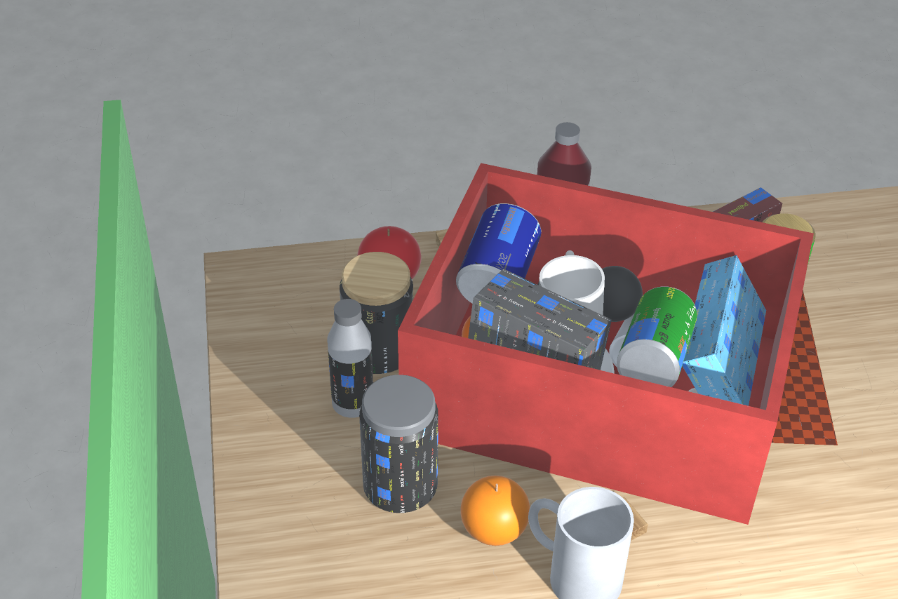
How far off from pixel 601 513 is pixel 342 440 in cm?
32.5

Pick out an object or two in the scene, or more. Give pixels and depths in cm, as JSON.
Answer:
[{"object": "jar", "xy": [399, 443], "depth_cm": 135.6}, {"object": "bottle", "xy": [349, 358], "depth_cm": 147.2}]

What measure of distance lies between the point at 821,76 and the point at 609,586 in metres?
2.342

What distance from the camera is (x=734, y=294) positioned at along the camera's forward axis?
1.515m

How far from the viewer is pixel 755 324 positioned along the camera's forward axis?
1.545m

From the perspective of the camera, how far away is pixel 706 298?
1.513 m

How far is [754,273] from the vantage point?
1576 millimetres

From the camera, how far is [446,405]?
1463 millimetres

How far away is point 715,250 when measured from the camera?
5.154 feet

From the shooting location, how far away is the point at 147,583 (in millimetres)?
1358

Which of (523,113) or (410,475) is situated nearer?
(410,475)

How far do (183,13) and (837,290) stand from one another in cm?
232.2

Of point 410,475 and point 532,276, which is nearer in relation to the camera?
point 410,475

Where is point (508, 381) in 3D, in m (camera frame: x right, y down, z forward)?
(0.063, 0.086, 1.405)

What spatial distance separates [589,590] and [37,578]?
1.277 meters

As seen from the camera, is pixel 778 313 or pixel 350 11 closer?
pixel 778 313

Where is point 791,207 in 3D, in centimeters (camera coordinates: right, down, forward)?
(47.0, -12.5, 182.0)

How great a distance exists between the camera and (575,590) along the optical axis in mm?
1338
